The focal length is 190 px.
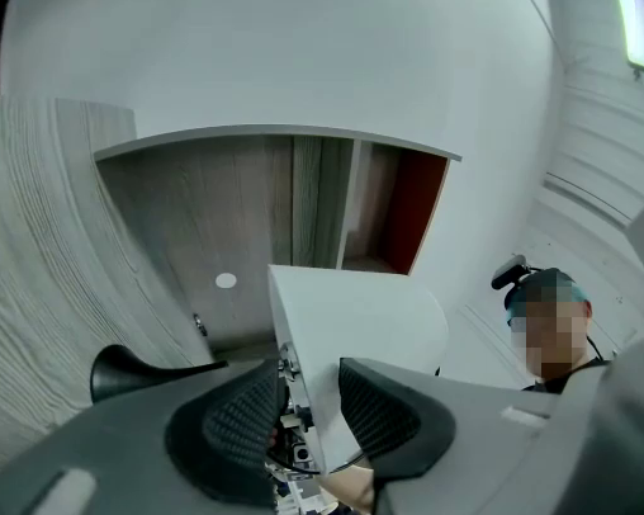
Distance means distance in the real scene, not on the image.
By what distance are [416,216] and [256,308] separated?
482 millimetres

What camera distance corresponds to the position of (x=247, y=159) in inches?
12.31

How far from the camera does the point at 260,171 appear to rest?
1.092 feet

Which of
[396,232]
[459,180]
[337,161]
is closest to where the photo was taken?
[337,161]

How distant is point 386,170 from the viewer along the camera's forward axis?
1.430ft

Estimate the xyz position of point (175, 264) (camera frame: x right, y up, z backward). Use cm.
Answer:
(-32.0, -1.1, -35.5)

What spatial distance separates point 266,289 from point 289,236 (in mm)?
166

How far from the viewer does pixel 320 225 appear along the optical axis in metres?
0.401

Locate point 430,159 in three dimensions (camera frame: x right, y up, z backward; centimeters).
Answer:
(22.6, 20.7, -35.2)

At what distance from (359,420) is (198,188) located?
1.295ft

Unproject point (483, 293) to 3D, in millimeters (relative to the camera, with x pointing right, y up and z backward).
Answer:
(1460, -303, -1424)

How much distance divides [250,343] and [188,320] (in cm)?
25.5

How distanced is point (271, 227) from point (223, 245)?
0.111 m

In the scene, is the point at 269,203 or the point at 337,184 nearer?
the point at 337,184

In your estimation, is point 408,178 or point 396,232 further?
point 396,232

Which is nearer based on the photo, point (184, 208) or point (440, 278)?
point (184, 208)

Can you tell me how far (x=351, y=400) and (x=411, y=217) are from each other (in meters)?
0.431

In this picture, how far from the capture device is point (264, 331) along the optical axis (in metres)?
0.583

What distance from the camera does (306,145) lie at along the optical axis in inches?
13.00

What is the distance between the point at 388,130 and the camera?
0.386 meters

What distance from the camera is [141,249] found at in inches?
9.52

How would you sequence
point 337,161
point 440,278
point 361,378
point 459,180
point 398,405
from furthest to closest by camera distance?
point 440,278, point 459,180, point 337,161, point 361,378, point 398,405

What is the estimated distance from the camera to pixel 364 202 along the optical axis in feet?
1.525
